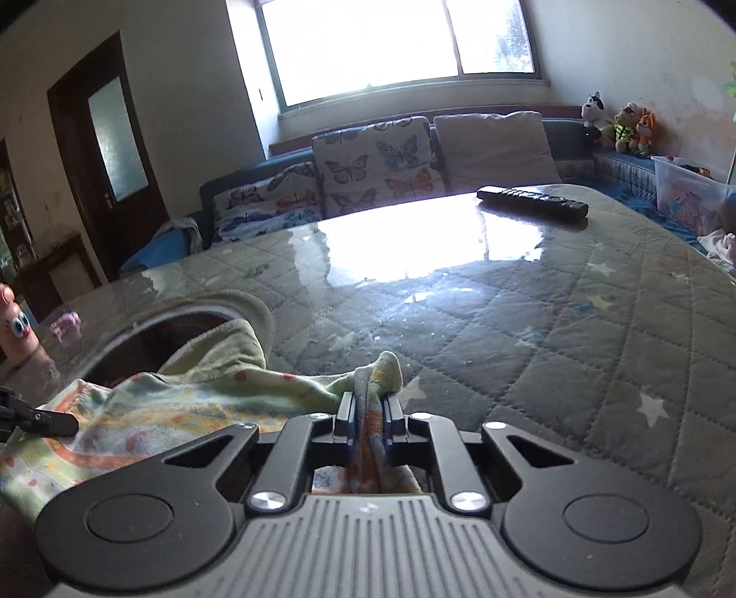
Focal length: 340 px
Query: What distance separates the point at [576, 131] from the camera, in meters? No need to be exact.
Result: 1.47 m from the camera.
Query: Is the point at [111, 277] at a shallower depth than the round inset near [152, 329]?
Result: No.
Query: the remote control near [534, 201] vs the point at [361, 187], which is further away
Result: The point at [361, 187].
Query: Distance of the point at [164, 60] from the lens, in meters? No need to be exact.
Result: 1.41 m, roughly.
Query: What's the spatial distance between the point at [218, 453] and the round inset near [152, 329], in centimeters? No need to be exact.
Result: It's about 36 cm.
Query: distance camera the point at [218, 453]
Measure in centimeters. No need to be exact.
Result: Maybe 8 cm.
